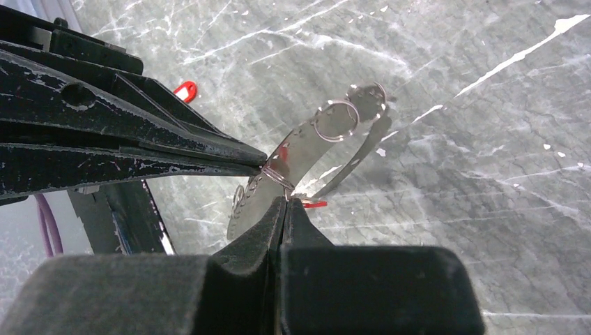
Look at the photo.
> Estimate how far from the lens pixel x=67, y=181 is.
109 millimetres.
> Estimate how far from the lens pixel x=47, y=130 is.
103 millimetres.
> Estimate how far from the lens pixel x=401, y=262 is.
33 millimetres.
> Estimate how far from the lens pixel x=575, y=22 is.
222 millimetres.
> Estimate how far from the lens pixel x=77, y=181 is.
110 millimetres.
> Estimate how far from the lens pixel x=362, y=236 is.
273 millimetres.
> What distance is pixel x=238, y=92 from the camera at?
322 millimetres.
